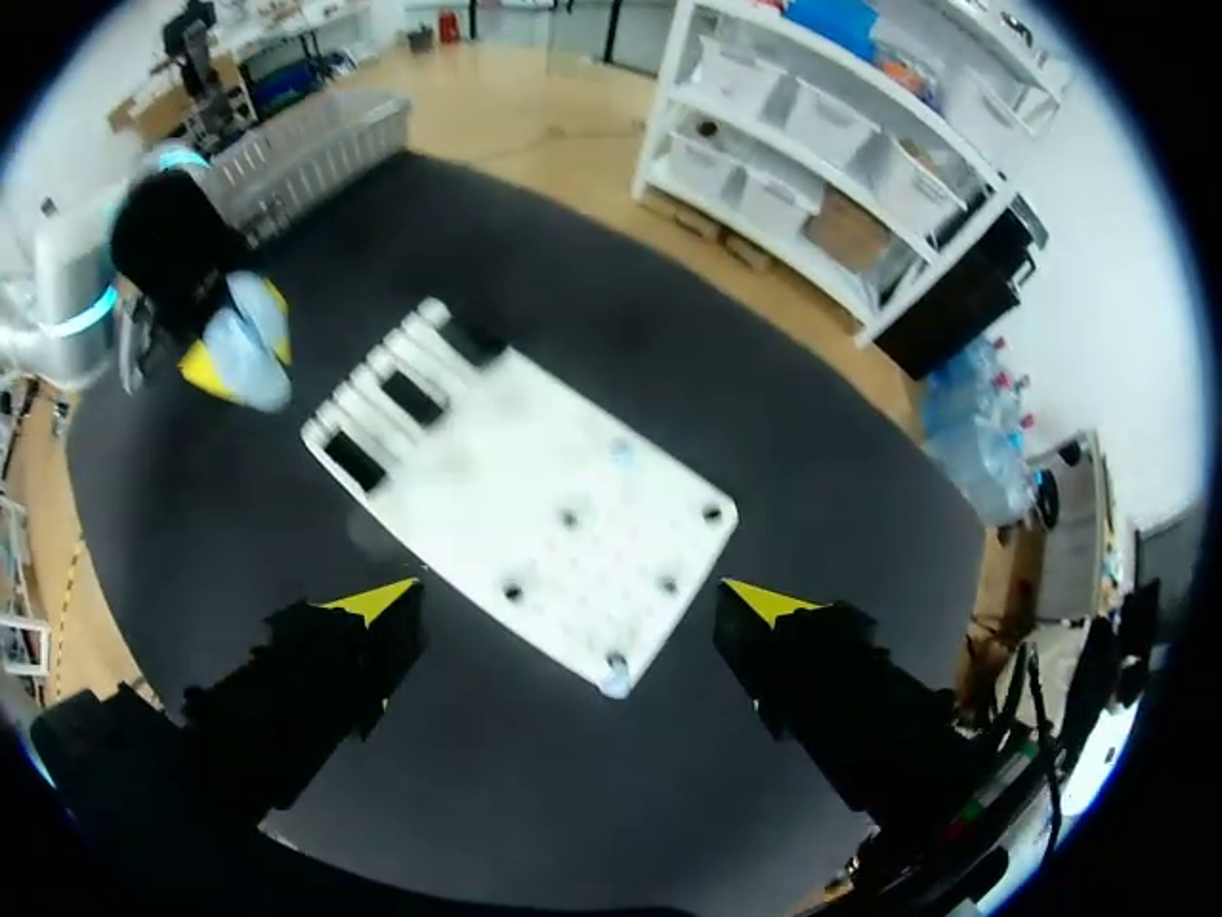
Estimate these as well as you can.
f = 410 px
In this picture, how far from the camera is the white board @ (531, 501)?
10.4 inches.
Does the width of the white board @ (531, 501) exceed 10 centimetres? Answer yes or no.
Yes.
